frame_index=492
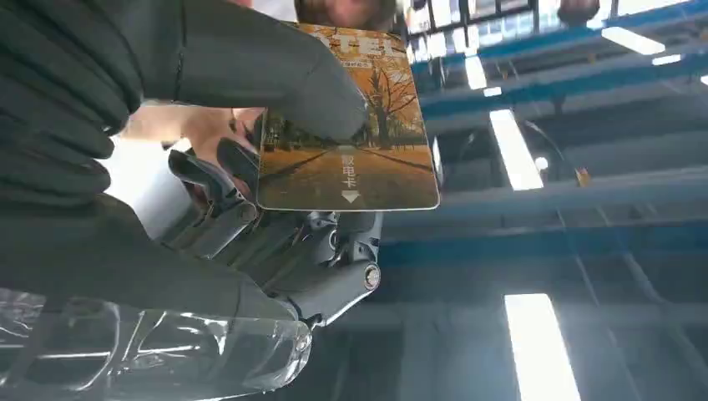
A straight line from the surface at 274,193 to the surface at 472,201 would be 2.34 metres long.
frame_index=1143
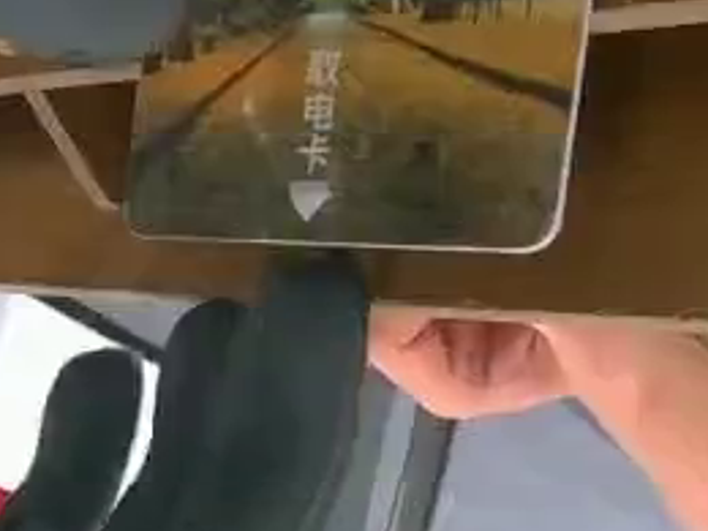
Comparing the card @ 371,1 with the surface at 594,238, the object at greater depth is the surface at 594,238.
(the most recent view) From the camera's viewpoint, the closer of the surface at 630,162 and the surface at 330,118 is the surface at 330,118.
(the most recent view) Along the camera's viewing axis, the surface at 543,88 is 0.11 metres out.
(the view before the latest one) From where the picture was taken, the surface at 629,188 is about 2.00 metres away.
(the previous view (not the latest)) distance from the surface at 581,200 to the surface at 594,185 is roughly 0.11 metres
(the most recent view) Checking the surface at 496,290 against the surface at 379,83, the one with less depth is the surface at 379,83.
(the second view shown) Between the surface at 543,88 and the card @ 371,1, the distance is 0.02 metres.
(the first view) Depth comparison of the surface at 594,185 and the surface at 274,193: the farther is the surface at 594,185.
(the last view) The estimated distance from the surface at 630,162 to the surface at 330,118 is 0.05 metres.
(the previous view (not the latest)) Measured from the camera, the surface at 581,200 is 2.13 metres away.
